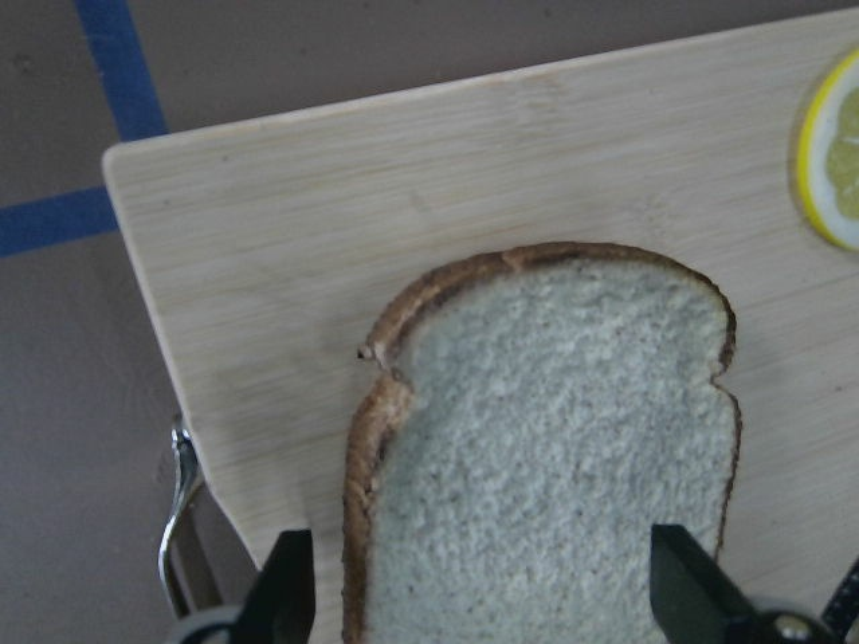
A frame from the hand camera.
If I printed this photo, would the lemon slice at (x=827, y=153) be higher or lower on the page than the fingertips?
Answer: higher
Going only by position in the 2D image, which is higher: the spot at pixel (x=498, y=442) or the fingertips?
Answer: the spot at pixel (x=498, y=442)
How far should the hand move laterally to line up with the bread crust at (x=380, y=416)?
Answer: 0.024 m left
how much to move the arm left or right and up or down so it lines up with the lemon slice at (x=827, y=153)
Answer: 0.095 m right, 0.104 m up
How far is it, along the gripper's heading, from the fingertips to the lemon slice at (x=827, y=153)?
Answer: 0.017 m
